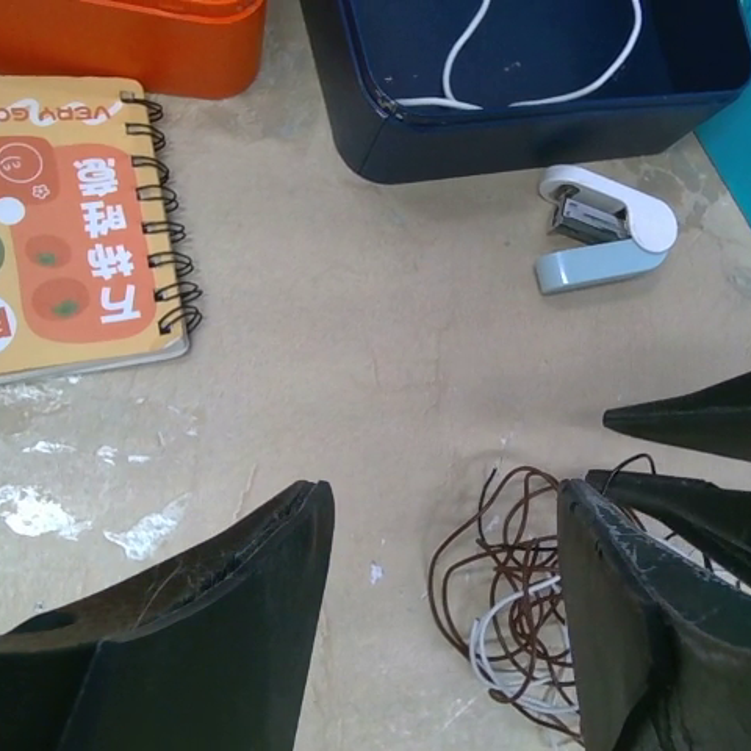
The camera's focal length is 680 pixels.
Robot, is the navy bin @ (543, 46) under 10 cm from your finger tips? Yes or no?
No
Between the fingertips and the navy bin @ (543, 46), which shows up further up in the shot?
The navy bin @ (543, 46) is further up in the shot.
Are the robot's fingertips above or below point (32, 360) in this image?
The robot's fingertips appear below point (32, 360) in the image.
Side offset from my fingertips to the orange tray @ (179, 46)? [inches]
Around 3.9 in left.
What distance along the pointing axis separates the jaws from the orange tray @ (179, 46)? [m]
The orange tray @ (179, 46) is 0.167 m ahead.
